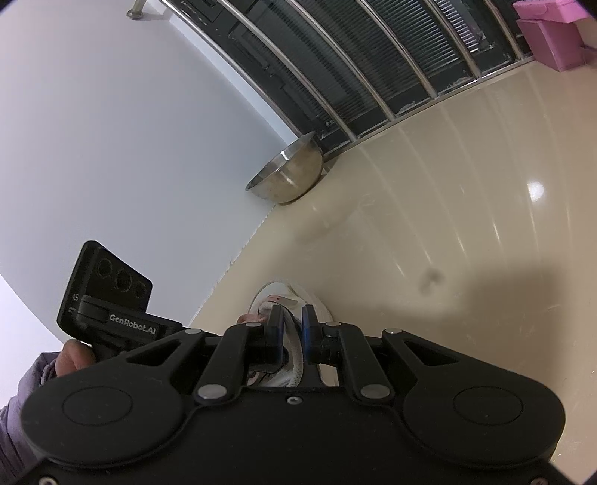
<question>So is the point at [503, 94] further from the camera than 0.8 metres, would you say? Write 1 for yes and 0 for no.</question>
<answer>0</answer>
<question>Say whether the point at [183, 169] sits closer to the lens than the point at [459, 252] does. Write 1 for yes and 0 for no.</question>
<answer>0</answer>
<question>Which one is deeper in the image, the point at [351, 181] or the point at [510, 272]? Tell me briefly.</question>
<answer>The point at [351, 181] lies farther out.</answer>
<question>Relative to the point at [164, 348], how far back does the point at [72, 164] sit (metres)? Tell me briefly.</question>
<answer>Roughly 0.366 metres farther from the camera.</answer>
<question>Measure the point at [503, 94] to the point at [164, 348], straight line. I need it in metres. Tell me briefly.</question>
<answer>0.565 metres</answer>
